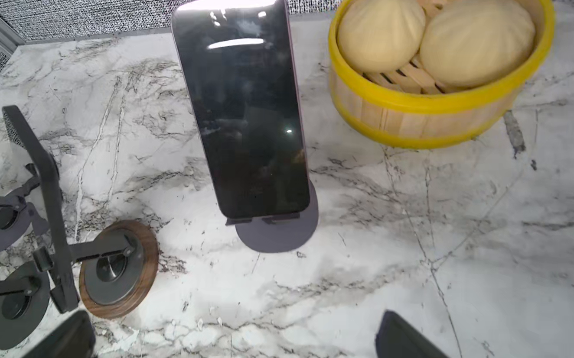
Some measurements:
Estimate the distance between the camera and the steamer basket located at 419,120. Reply in plain English.
Relative to the camera, the steamer basket located at 419,120 sits at a depth of 10.2 in.
the point at 470,307 further than 4.4 in from cam
Yes.
Tell me how far into the scene the point at 111,139 sits, measured from the camera. Reply in plain English.
In camera coordinates, the point at 111,139 has a depth of 14.8 in.
What's the 3D distance the steamer basket located at 419,120 to the point at 470,307? Reply in plain English.
A string stretched from the steamer basket located at 419,120 to the point at 470,307 would measure 5.3 in.
Can you tell if the point at 389,78 is closer to the camera than the point at 282,124?
No.
